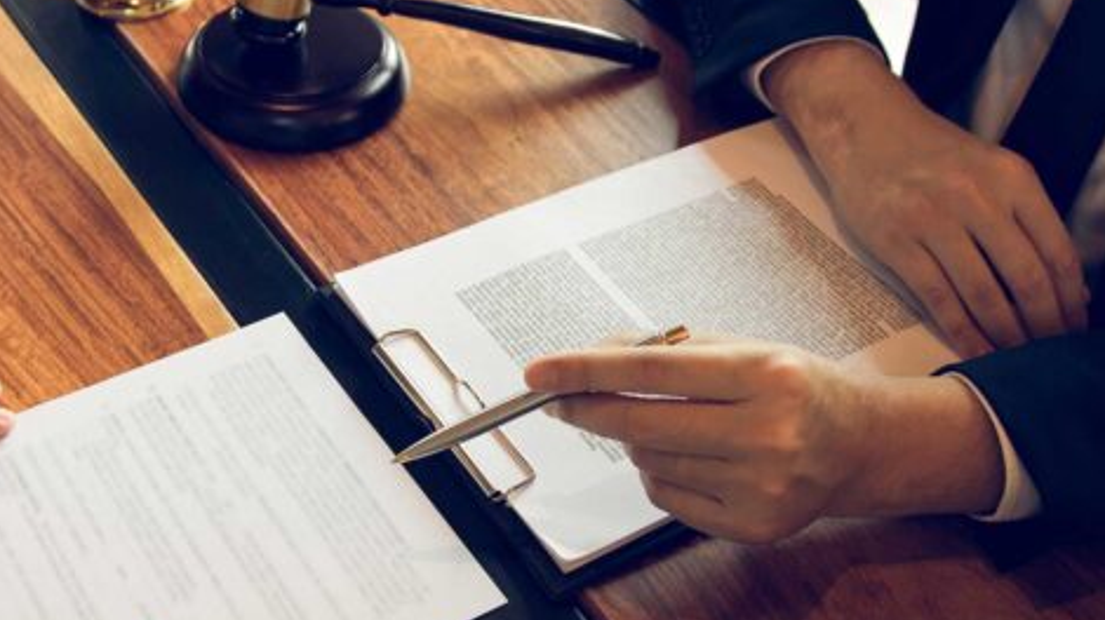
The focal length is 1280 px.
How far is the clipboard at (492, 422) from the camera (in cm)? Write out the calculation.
Edge pixels: (317, 293), (634, 566)
Physical size ≈ 25.6 cm
Size in the image = √((634 − 317)² + (566 − 293)²) = 418 px
Depth = focal length × physical size / size in the image = 1280 × 25.6 / 418 = 78.4 cm
